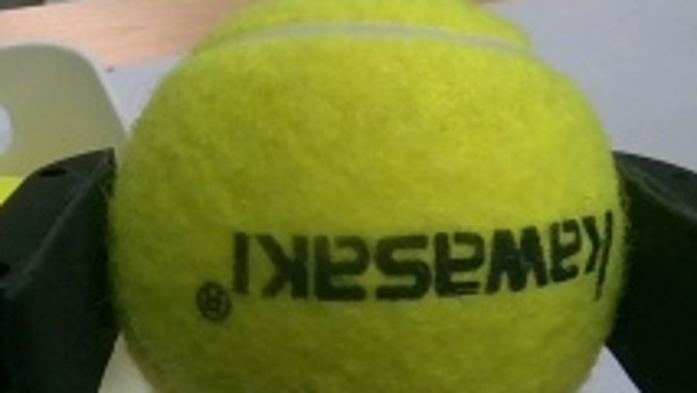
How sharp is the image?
The image is somewhat soft and low-resolution, though the print is still readable.
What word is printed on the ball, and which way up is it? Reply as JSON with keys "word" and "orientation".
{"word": "Kawasaki", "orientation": "upside down"}
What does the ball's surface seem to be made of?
Fuzzy felt
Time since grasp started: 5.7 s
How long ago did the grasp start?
The grasp started 5.7 s ago.
What's the distance to the yellow tennis ball @ (368, 247) from the camera position in centimetres? Use a full sentence.
The distance from the camera to the yellow tennis ball @ (368, 247) is 6.2 cm.
